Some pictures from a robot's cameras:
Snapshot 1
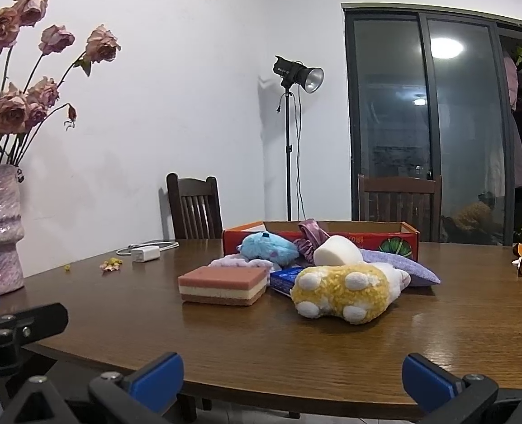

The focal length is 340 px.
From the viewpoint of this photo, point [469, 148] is 6.7 ft away.
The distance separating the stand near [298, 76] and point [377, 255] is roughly 5.9 ft.
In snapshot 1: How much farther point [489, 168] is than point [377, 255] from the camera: 5.1 ft.
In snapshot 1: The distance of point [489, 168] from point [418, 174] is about 1.8 ft.
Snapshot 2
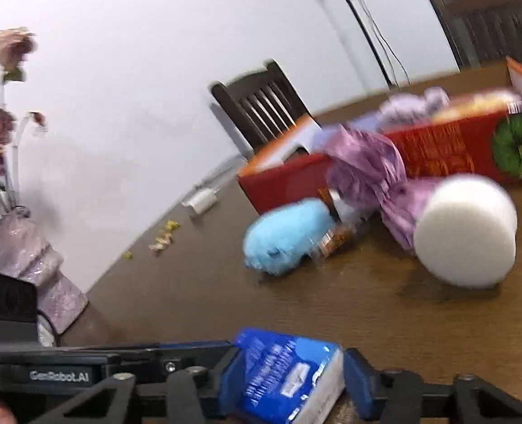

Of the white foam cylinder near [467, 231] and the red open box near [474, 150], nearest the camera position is the white foam cylinder.
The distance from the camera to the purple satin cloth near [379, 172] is 0.9 ft.
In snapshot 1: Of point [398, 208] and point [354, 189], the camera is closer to point [398, 208].
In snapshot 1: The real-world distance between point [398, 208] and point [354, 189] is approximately 2.6 ft.
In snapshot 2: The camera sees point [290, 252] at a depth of 0.9 ft.
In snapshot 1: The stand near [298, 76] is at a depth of 6.6 ft.
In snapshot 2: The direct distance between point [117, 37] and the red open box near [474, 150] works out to 3.1 ft.
